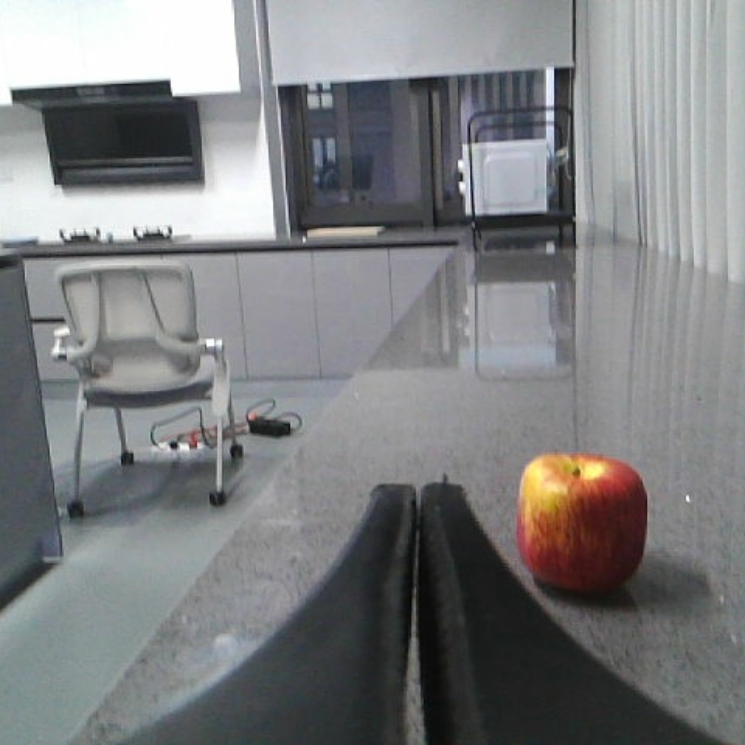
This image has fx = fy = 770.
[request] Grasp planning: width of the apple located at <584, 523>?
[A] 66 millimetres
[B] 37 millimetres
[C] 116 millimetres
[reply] A
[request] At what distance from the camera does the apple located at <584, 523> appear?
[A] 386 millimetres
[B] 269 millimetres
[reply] A
